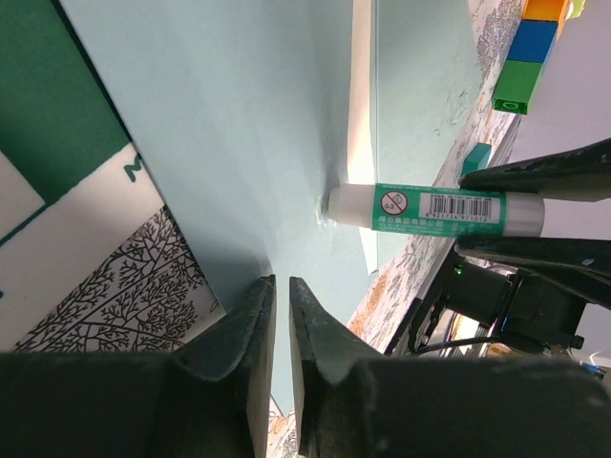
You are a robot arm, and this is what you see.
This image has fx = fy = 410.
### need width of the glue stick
1.8 centimeters

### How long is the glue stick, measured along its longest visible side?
7.8 centimeters

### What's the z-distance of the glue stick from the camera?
15.2 centimeters

